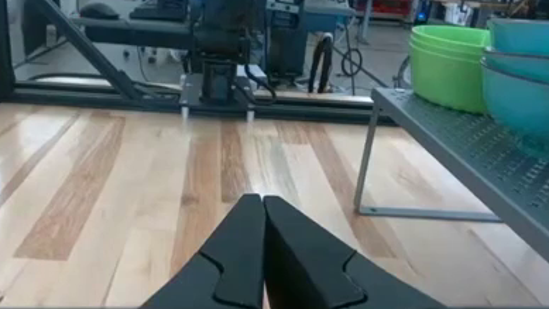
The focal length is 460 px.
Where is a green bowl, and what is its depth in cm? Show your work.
Pixel: (446, 76)
Opposite edges: (442, 105), (453, 58)
Span in the image = sqrt((453 - 442)^2 + (105 - 58)^2) = 48 px
True span: about 4.1 cm
Distance = focal length * true span / span in the image = 460 * 4.1 / 48 = 39.3 cm
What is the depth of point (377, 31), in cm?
388.2
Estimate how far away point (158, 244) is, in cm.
41.4
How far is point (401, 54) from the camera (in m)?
3.507
